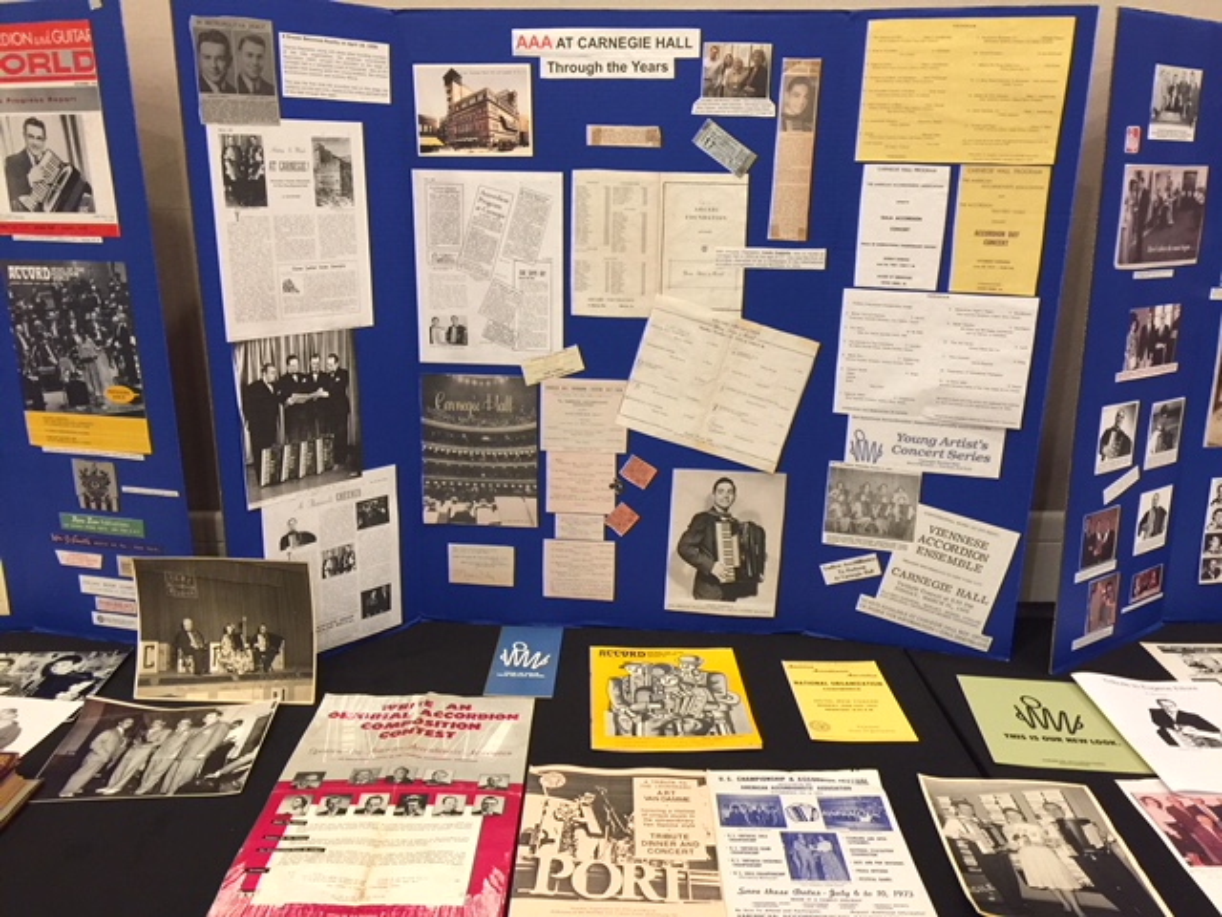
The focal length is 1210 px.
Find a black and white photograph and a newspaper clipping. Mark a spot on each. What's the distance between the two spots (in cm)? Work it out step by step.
Black and white photograph: pixel (157, 751), depth ≈ 141.2 cm
Newspaper clipping: pixel (291, 228), depth ≈ 145.3 cm
Offset in the image plane ≈ 63.8 cm
Depth offset = 145.3 − 141.2 = 4.1 cm
Total distance = √(offset in the image plane² + depth offset²) = √(63.8² + 4.1²) = 63.9 cm
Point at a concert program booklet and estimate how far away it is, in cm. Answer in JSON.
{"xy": [669, 700], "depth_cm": 151.4}
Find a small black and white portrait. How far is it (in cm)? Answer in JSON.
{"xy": [1116, 438], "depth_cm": 155.1}
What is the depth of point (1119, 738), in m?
1.456
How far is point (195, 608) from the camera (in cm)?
152.4
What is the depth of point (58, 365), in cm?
150.1
